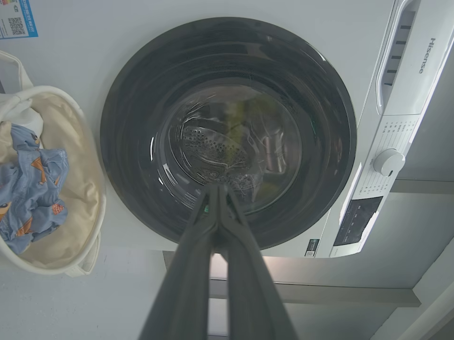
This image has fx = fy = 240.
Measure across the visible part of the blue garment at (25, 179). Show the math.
True size ≈ 19.8 cm
Opposite edges: (23, 251), (27, 128)
Size in the image = √((27 − 23)² + (251 − 128)²) = 123 px
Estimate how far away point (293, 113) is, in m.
0.433
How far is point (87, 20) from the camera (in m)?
0.374
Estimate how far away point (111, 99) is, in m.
0.406
